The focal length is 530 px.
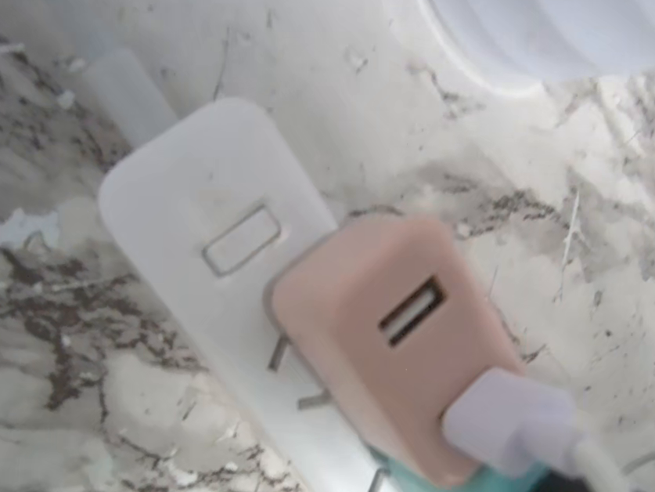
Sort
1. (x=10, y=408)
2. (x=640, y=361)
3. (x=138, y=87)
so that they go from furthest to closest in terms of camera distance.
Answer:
1. (x=640, y=361)
2. (x=138, y=87)
3. (x=10, y=408)

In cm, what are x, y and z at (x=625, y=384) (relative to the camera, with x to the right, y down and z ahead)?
(14.5, 6.2, 23.3)

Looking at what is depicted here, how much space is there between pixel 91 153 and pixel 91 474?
0.071m

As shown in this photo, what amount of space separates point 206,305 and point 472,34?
12.0cm

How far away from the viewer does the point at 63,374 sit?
0.128 m

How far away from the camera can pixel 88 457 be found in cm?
12.8

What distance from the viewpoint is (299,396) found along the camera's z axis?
4.88 inches

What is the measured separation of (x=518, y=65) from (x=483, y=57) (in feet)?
0.041

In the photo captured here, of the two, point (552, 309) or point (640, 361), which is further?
point (640, 361)

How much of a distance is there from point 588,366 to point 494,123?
0.109 m

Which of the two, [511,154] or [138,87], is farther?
[511,154]

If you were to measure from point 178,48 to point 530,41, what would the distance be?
3.95 inches

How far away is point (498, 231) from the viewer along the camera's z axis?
199 millimetres

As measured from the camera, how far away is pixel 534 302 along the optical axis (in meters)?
0.206

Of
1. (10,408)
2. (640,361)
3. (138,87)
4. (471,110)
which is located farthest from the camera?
(640,361)

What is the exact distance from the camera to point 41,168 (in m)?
0.132

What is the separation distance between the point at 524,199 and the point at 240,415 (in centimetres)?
13.5

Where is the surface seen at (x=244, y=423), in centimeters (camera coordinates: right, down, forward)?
(-2.3, 4.7, 14.6)

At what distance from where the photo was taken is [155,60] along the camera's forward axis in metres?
0.146

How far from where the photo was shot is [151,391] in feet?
0.446

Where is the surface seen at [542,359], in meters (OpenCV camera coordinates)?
(0.090, 0.045, 0.207)

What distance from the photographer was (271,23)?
16.2 centimetres

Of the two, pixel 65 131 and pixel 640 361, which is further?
pixel 640 361
